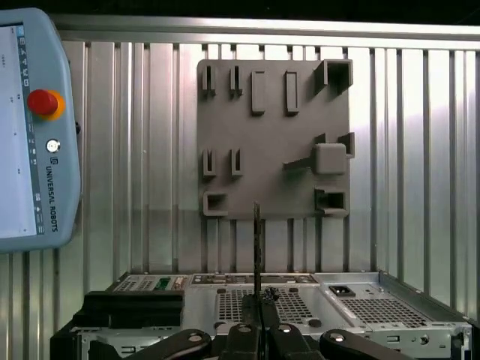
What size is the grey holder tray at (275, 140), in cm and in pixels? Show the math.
Actual size ≈ 21.5 cm
Endpoints: (276, 61), (276, 217)
Size in the image = 217 - 61 = 156 px
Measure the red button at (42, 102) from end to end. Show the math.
Actual size ≈ 2.9 cm
Endpoints: (42, 89), (42, 115)
Size in the image = 115 - 89 = 26 px
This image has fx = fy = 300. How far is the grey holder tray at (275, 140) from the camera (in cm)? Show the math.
Depth = focal length * actual size / size in the image = 300 * 21.5 / 156 = 41.3 cm
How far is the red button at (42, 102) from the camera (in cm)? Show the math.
Depth = focal length * actual size / size in the image = 300 * 2.9 / 26 = 33.5 cm
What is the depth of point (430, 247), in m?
0.423
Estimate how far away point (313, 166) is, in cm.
27.5
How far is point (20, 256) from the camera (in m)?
0.397
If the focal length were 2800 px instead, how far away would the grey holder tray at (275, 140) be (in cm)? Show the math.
Depth = focal length * actual size / size in the image = 2800 * 21.5 / 156 = 385.9 cm
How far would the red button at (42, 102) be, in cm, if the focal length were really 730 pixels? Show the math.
Depth = focal length * actual size / size in the image = 730 * 2.9 / 26 = 81.4 cm
